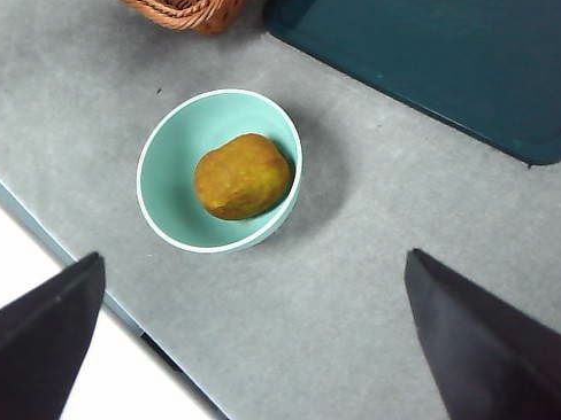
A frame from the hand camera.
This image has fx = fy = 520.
Q: How big is the gap between the gripper tips and the bowl at pixel column 214, row 116?
A) 27.6 centimeters B) 45.1 centimeters
A: A
